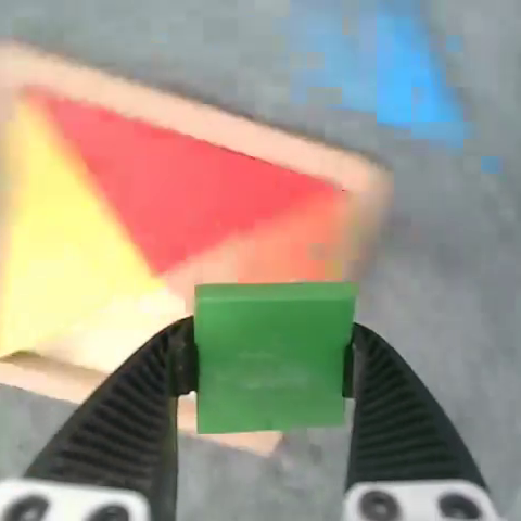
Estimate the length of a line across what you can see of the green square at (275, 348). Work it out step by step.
Actual size ~ 3.9 cm
Endpoints: (274, 283), (278, 429)
Size in pixels = sqrt((278 - 274)**2 + (429 - 283)**2) = 146 px
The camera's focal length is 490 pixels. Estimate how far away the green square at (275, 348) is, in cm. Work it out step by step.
Distance = focal length * actual size / size in pixels = 490 * 3.9 / 146 = 13.1 cm
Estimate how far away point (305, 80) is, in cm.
16.1
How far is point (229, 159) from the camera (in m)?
0.16
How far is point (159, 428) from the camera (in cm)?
9.2
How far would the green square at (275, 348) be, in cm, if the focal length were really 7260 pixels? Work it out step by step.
Distance = focal length * actual size / size in pixels = 7260 * 3.9 / 146 = 193.9 cm
